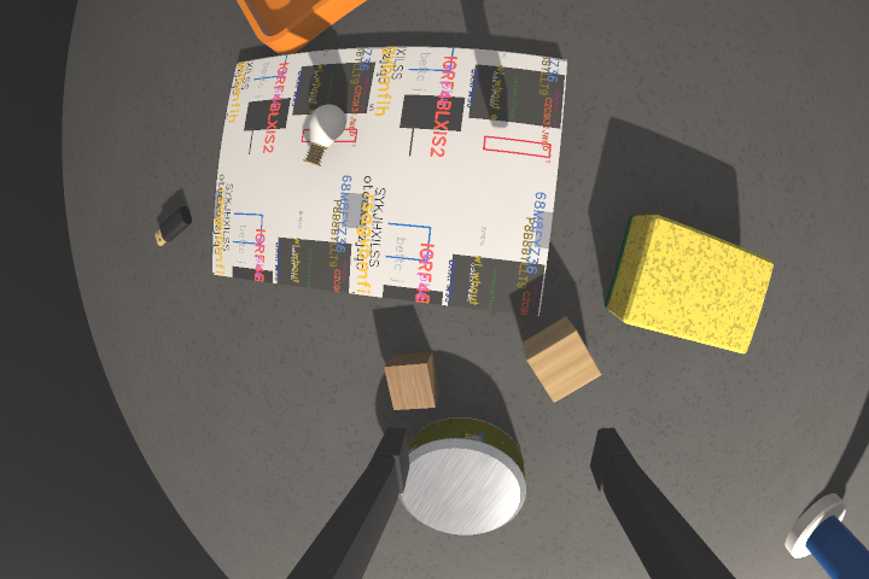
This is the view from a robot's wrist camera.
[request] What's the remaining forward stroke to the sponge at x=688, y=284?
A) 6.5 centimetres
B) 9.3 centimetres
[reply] A) 6.5 centimetres
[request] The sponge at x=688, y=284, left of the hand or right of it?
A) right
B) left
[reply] A) right
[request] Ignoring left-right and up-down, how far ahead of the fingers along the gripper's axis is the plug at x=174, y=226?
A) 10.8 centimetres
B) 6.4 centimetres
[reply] A) 10.8 centimetres
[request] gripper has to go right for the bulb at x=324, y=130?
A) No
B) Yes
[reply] A) No
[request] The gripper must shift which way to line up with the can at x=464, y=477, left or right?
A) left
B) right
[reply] A) left
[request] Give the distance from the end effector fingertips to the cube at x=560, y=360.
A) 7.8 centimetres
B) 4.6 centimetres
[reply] A) 7.8 centimetres
